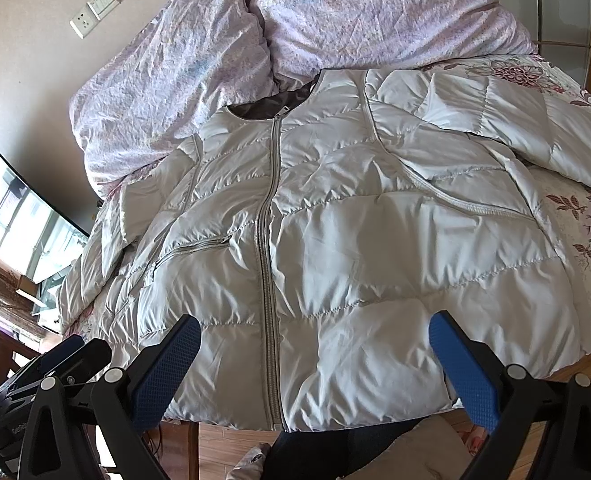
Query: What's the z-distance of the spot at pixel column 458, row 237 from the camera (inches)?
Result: 7.9in
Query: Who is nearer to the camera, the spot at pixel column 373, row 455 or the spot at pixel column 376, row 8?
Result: The spot at pixel column 373, row 455
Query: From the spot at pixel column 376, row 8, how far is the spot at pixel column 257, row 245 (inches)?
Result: 18.3in
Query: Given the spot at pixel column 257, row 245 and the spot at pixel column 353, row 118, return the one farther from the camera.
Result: The spot at pixel column 353, row 118
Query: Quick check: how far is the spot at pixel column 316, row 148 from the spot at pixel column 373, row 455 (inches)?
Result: 16.3in
